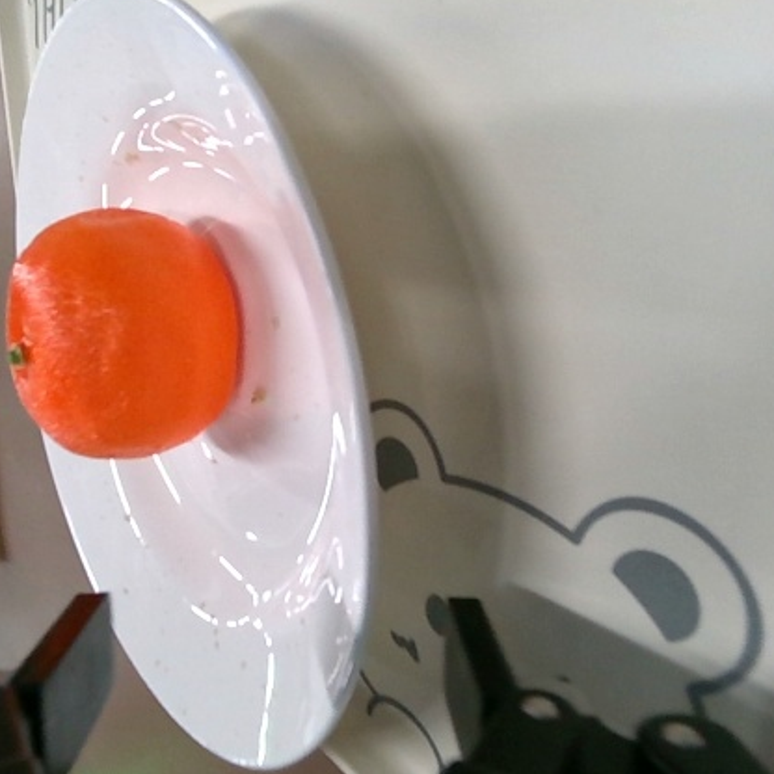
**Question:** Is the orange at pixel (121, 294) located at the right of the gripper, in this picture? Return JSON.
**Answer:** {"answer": false}

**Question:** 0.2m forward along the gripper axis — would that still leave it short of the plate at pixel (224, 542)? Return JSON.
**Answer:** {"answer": false}

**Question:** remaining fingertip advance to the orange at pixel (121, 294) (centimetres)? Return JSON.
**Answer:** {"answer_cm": 3.2}

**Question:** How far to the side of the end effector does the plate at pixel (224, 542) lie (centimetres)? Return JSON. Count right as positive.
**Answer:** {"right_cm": -2.4}

